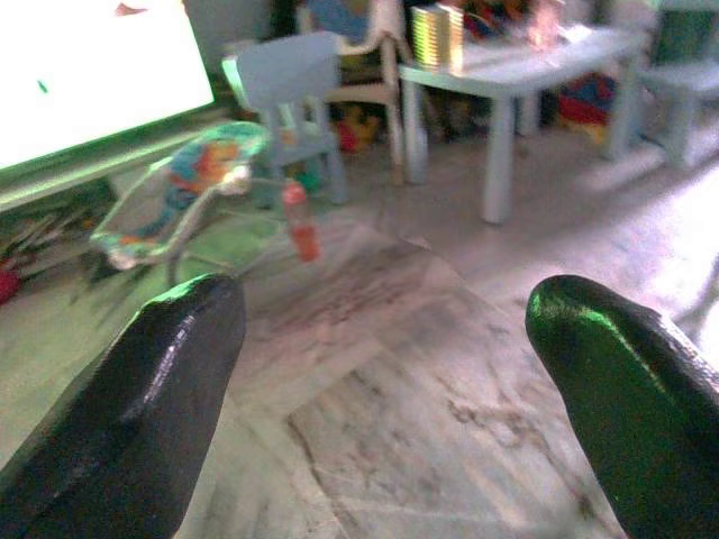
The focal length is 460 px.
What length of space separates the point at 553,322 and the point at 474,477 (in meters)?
0.875

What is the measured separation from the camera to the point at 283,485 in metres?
0.896

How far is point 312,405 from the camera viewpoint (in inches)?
40.72

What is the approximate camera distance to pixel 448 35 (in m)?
1.512

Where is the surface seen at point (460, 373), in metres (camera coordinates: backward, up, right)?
(-1.057, -0.239, 0.221)

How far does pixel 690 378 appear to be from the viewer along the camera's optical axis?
6.5 centimetres

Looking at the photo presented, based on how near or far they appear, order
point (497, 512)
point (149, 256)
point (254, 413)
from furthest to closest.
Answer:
point (149, 256)
point (254, 413)
point (497, 512)

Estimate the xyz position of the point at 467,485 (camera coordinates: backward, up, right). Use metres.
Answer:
(-0.853, -0.404, 0.193)

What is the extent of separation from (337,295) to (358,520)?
0.637 metres

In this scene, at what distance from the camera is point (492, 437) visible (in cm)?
92.0

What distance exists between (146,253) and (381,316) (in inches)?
27.54

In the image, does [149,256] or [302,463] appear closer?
[302,463]

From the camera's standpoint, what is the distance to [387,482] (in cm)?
87.7

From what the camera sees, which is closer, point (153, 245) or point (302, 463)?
point (302, 463)

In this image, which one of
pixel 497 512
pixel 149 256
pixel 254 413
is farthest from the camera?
pixel 149 256

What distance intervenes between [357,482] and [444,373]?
0.317 m

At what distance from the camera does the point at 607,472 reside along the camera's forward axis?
82 millimetres

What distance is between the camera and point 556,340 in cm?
9.3

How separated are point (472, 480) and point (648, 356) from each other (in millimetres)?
892

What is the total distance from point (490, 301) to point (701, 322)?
49.1cm

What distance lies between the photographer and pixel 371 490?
0.869 metres

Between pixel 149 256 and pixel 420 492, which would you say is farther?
pixel 149 256

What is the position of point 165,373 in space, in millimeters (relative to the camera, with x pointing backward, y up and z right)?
(-67, -15, -29)
